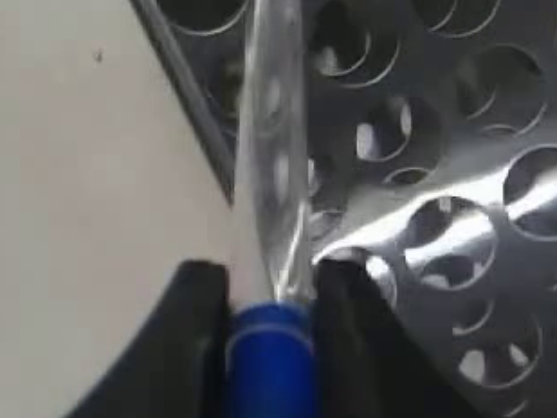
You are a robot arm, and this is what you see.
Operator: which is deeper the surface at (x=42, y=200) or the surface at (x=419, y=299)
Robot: surface at (x=42, y=200)
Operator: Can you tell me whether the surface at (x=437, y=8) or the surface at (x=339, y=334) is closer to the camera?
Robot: surface at (x=339, y=334)
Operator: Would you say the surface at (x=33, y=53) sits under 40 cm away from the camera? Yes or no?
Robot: Yes.
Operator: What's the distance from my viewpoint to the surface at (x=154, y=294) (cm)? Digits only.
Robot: 29.1
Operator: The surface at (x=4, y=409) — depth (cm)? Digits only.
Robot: 29.4
